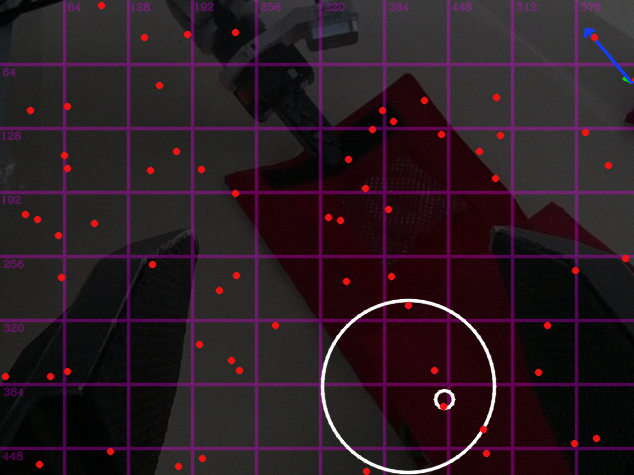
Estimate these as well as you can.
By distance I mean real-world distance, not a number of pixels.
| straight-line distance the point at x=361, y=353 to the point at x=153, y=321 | 0.235 m. |
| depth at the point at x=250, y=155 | 0.412 m. |
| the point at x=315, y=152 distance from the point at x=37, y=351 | 0.348 m. |
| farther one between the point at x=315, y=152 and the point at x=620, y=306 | The point at x=315, y=152. |
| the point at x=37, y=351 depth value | 0.061 m. |
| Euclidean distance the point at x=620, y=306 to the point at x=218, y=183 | 0.344 m. |
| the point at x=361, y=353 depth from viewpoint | 0.298 m. |
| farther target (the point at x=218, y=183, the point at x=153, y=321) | The point at x=218, y=183. |
